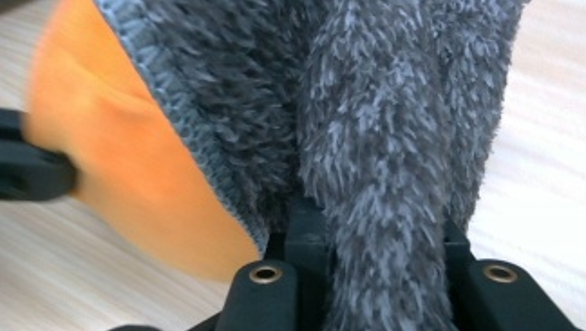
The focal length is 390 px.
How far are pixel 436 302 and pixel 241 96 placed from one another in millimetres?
60

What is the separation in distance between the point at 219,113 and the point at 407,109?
0.041 metres

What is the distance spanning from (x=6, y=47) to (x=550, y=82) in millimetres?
336

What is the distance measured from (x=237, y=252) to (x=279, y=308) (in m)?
0.074

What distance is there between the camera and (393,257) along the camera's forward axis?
0.067 meters

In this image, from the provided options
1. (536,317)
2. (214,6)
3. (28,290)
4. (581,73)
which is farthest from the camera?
(581,73)

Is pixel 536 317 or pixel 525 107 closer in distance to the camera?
pixel 536 317

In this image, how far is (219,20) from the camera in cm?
8.5

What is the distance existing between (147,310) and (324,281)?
5.23 inches

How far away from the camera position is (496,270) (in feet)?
0.233

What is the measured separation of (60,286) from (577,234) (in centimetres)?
24.5

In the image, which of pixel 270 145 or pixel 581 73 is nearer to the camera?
pixel 270 145

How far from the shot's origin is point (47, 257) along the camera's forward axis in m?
0.196

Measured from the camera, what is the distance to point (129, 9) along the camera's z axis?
0.081 meters

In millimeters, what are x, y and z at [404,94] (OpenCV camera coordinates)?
(23, -14, 78)

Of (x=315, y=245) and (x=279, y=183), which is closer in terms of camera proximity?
(x=315, y=245)

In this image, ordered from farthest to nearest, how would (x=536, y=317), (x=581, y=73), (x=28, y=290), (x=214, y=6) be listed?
(x=581, y=73), (x=28, y=290), (x=214, y=6), (x=536, y=317)

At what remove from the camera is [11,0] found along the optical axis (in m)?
0.293

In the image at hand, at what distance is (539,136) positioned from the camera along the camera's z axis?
0.199m

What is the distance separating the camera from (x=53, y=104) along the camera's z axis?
0.443ft

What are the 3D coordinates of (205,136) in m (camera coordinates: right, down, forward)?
(-0.020, -0.006, 0.092)

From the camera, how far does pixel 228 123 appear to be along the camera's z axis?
0.092m

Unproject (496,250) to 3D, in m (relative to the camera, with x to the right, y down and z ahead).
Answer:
(0.095, 0.039, 0.173)
